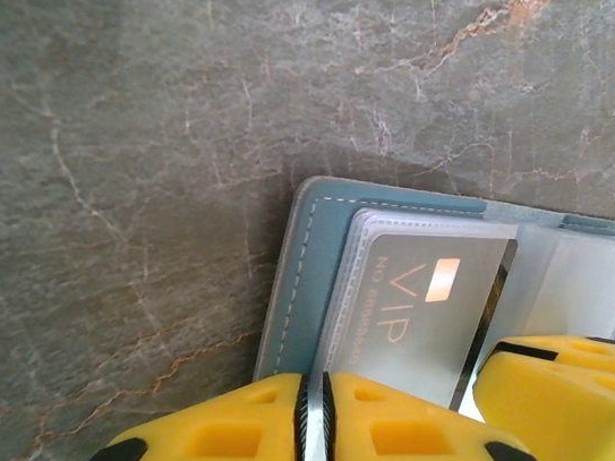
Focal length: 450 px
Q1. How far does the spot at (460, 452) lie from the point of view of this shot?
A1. 6.0 centimetres.

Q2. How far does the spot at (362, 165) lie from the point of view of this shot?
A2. 9.5 centimetres.

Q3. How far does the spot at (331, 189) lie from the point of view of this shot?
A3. 8.4 centimetres.

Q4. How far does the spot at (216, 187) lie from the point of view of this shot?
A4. 8.0 centimetres.

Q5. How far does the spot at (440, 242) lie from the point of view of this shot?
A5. 9.9 centimetres.

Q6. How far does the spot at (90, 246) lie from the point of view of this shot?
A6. 7.2 centimetres.

